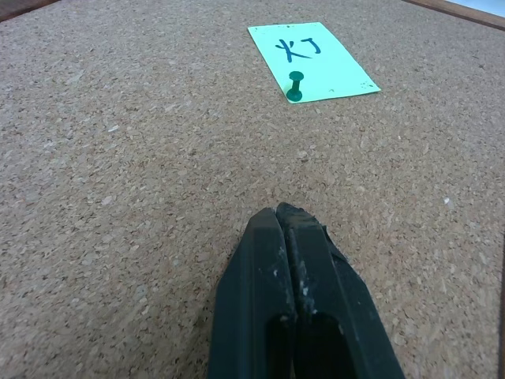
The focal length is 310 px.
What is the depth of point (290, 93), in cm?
14.6
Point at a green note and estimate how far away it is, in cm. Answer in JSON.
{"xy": [311, 60], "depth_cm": 17.1}
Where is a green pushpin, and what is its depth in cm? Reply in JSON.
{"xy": [294, 86], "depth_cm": 14.4}
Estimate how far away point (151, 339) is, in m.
0.082
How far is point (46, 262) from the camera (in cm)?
9.1
